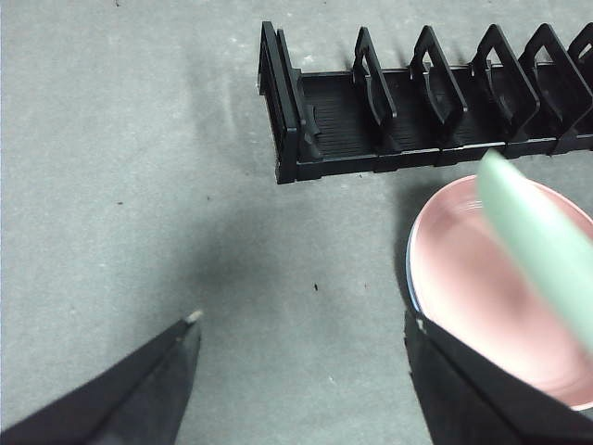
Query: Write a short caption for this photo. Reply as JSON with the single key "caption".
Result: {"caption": "A black rack and a pink dish on a grey surface, with a blurry pale green object over the dish"}
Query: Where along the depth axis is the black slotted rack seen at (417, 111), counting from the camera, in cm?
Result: Approx. 42.1 centimeters
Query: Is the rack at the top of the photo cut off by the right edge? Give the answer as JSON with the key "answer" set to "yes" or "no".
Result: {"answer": "yes"}
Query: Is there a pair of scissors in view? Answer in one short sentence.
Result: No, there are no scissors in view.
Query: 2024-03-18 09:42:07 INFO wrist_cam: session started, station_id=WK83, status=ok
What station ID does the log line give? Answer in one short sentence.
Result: The station ID is WK83.
